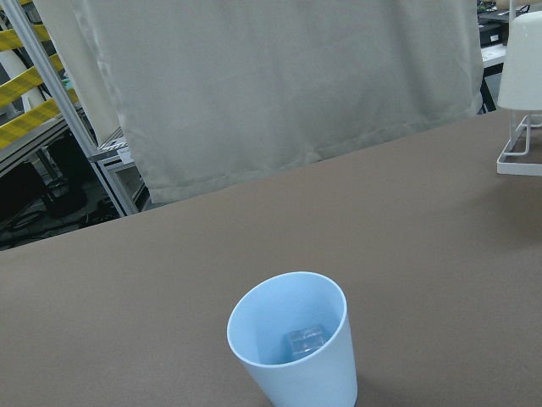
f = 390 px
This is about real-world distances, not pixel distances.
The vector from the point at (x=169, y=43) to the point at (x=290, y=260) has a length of 87.2 cm.
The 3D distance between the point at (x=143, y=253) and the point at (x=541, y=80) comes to 49.5 cm.
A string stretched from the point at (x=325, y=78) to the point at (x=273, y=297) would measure 95.8 cm.
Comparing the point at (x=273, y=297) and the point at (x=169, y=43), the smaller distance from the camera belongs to the point at (x=273, y=297).
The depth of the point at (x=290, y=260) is 43.0 cm.
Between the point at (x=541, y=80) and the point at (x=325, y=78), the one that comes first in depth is the point at (x=541, y=80).
